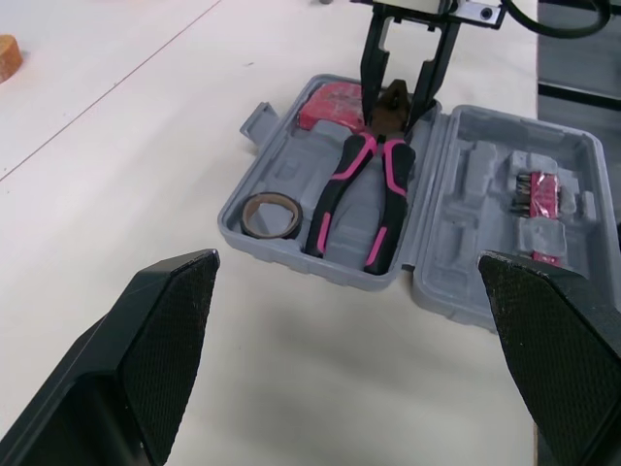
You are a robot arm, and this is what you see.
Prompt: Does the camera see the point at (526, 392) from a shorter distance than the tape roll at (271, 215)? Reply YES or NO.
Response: YES

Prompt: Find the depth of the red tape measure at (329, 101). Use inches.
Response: 12.9 in

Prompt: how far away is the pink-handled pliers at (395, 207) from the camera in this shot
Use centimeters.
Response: 25.0 cm

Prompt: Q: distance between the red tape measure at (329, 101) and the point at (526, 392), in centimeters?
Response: 28.9 cm

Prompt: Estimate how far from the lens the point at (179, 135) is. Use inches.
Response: 12.8 in

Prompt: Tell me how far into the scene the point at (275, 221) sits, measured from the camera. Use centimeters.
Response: 25.7 cm

